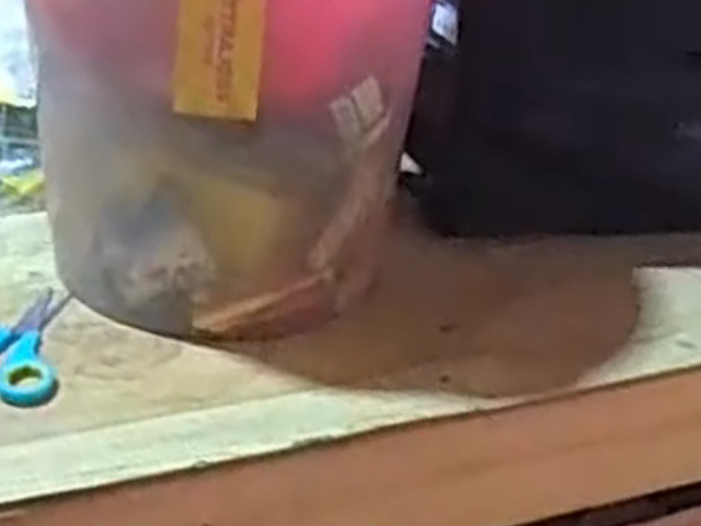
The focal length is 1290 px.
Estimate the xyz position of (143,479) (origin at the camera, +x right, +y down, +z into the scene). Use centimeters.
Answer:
(-10.4, 10.8, 64.9)

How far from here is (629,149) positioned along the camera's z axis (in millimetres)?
869

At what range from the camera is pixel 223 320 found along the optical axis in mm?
745

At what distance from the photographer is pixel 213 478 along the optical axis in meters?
0.670

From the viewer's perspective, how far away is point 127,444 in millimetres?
666

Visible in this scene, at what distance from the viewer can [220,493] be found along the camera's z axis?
676 mm

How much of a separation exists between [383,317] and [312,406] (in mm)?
97

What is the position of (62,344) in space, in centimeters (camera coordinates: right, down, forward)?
(-16.6, 4.6, 73.7)

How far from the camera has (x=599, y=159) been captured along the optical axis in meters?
0.875

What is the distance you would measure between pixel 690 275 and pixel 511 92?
0.546 ft

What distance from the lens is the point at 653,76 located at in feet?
2.745

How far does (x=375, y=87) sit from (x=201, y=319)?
0.540 ft

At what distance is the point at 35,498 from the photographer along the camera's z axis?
630 mm

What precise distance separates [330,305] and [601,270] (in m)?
0.207

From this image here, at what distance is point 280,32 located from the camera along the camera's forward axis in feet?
2.178

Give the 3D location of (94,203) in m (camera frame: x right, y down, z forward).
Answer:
(-0.148, -0.034, 0.738)

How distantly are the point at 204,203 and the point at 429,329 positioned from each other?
15.9 centimetres

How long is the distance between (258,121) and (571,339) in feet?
0.776
